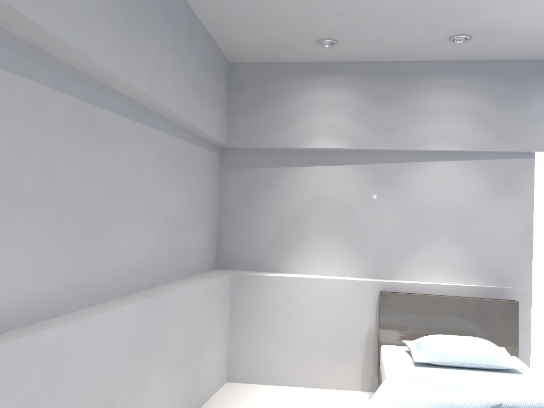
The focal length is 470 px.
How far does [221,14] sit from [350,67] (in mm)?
1319

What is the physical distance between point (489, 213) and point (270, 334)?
2.05 meters

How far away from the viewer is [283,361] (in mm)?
3889

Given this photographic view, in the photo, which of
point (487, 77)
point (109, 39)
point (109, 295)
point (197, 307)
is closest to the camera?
point (109, 39)

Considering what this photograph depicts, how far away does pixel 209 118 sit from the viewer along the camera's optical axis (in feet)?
11.9

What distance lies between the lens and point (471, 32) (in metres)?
3.34

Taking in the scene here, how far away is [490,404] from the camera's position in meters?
2.16

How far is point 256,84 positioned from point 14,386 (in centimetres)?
312

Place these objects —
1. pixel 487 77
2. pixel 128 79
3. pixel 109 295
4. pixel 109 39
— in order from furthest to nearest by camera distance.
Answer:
pixel 487 77
pixel 109 295
pixel 128 79
pixel 109 39

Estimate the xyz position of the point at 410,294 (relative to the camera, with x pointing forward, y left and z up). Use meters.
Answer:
(3.73, -1.10, -0.72)

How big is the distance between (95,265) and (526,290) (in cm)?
328

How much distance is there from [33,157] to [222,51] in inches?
94.5

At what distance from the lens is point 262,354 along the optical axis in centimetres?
390

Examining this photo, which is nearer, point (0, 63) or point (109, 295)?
point (0, 63)

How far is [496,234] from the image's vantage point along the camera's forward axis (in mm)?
3841

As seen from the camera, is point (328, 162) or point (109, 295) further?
point (328, 162)

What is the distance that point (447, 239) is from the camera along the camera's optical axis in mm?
3908

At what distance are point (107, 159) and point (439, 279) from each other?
2.82 meters

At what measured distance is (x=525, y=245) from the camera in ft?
12.5

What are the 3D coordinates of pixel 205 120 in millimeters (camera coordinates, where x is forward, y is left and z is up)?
(3547, 498, 630)

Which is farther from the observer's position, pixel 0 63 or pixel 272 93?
pixel 272 93

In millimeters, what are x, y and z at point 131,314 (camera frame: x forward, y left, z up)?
(2406, 718, -566)

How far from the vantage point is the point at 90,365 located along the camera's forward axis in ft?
6.82
